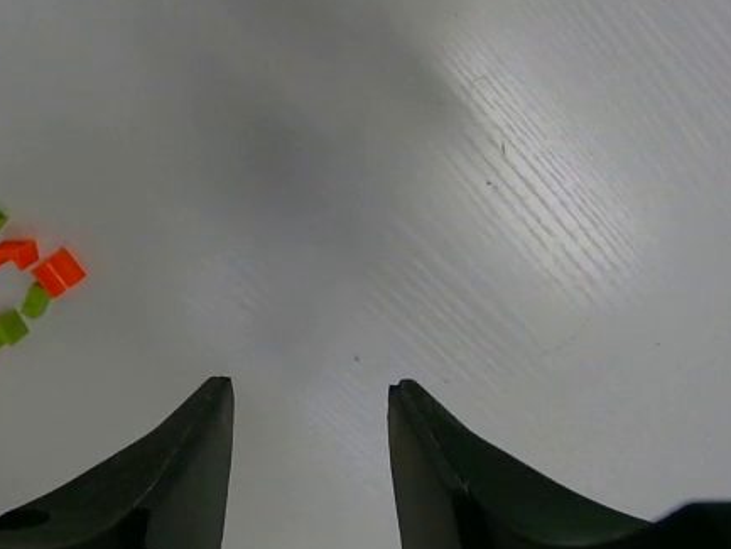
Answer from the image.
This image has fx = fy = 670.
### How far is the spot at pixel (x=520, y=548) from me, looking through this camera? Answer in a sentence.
The depth of the spot at pixel (x=520, y=548) is 0.058 meters.

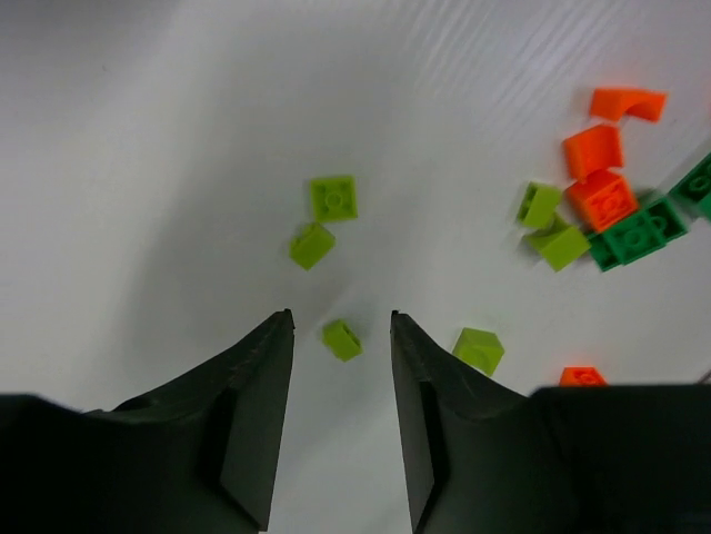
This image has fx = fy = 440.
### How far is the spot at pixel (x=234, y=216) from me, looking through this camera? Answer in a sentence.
The depth of the spot at pixel (x=234, y=216) is 0.161 meters.

